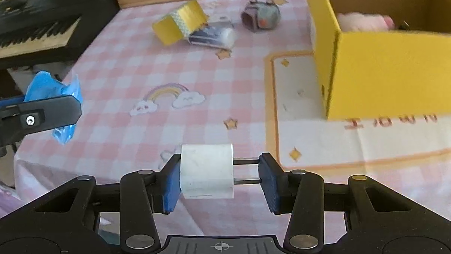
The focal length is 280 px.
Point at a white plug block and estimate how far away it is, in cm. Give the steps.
Pixel: (207, 169)
Edges: (204, 144), (205, 199)
Apparent size = √((205 − 204)² + (199 − 144)²) = 55 px
True size ≈ 2.7 cm
Distance from the camera = focal length × true size ÷ apparent size = 280 × 2.7 ÷ 55 = 13.7 cm
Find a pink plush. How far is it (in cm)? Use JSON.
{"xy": [360, 21], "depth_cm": 30.9}
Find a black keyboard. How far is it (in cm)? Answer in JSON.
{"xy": [20, 36], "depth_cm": 64.4}
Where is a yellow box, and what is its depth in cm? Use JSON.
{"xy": [405, 59], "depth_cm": 22.9}
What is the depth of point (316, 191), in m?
0.081
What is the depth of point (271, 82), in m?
0.365
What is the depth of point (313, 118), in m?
0.310
